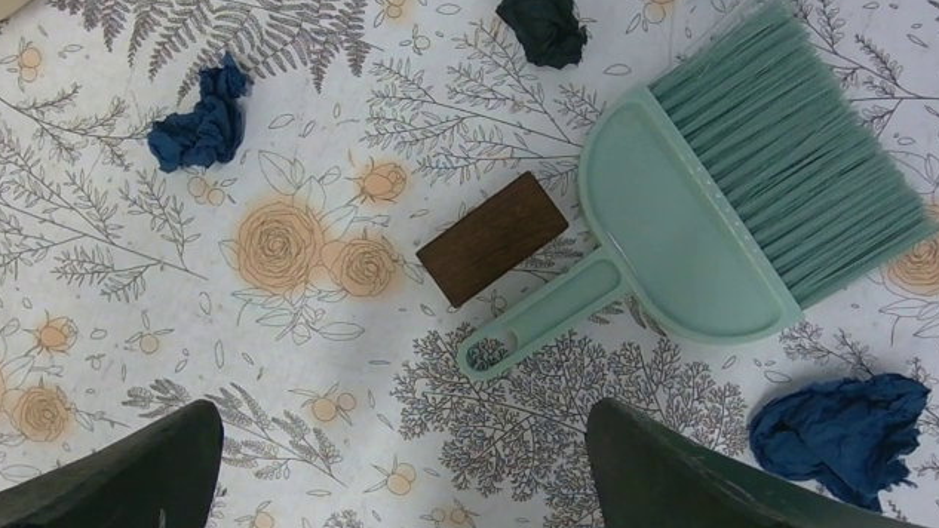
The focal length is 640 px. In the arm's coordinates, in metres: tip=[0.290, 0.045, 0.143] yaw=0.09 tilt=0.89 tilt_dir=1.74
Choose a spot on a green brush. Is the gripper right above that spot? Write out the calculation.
Green brush: pixel (748, 199)
Where the gripper would land: (438, 377)
Offset right in the image ≈ 0.131 m
Offset up in the image ≈ 0.076 m
Image right, in the arm's axes = (cos(yaw), sin(yaw)) = (cos(0.09), sin(0.09)) = (0.996, 0.090)
Image up, in the arm's axes = (-sin(yaw), cos(yaw)) = (-0.090, 0.996)
Move = offset right × image right + offset up × image up = 0.131 × (0.996, 0.090) + 0.076 × (-0.090, 0.996) = (0.124, 0.087) m
Goal = tip + move = (0.290, 0.045) + (0.124, 0.087) = (0.414, 0.132) m
Length of the move = √(0.124² + 0.087²) = 0.151 m
Lined up (within 0.02 m)? 0.151 ≥ 0.02, so no
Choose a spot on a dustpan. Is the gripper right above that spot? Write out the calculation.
Dustpan: pixel (677, 252)
Where the gripper would land: (438, 377)
Offset right in the image ≈ 0.102 m
Offset up in the image ≈ 0.054 m
Image right, in the arm's axes = (cos(yaw), sin(yaw)) = (cos(0.09), sin(0.09)) = (0.996, 0.090)
Image up, in the arm's axes = (-sin(yaw), cos(yaw)) = (-0.090, 0.996)
Move = offset right × image right + offset up × image up = 0.102 × (0.996, 0.090) + 0.054 × (-0.090, 0.996) = (0.097, 0.063) m
Goal = tip + move = (0.290, 0.045) + (0.097, 0.063) = (0.387, 0.108) m
Length of the move = √(0.097² + 0.063²) = 0.116 m
Lined up (within 0.02 m)? 0.116 ≥ 0.02, so no
